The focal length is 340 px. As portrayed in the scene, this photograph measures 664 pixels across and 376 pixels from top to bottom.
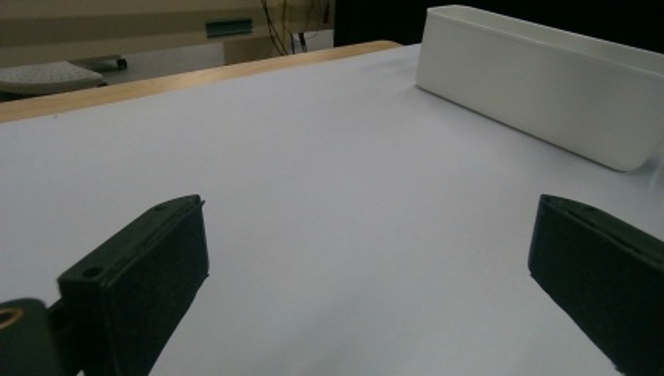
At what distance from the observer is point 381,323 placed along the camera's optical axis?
0.182 metres

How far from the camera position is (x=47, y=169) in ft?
0.828

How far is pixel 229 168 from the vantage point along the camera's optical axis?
0.276m

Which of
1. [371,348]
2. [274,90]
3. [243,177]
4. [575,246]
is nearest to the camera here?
[575,246]

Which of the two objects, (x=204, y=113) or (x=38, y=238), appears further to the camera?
(x=204, y=113)

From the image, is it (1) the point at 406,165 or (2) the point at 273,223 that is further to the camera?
(1) the point at 406,165

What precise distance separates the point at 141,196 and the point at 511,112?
375 millimetres

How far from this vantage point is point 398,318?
0.185 meters

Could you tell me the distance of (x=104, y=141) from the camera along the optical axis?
0.288 metres

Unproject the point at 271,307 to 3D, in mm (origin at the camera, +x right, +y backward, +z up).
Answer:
(-33, -183, -64)

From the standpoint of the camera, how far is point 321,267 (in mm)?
208

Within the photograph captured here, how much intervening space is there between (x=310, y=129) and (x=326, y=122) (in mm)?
22

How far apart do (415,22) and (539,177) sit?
100.5cm

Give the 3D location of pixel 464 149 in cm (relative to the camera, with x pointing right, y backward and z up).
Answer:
(13.2, -34.0, 3.9)

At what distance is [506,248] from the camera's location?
0.236 m

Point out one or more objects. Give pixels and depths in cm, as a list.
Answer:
- bin [541,94]: 35.0 cm

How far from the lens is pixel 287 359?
162mm

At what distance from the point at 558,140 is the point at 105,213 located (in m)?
0.417
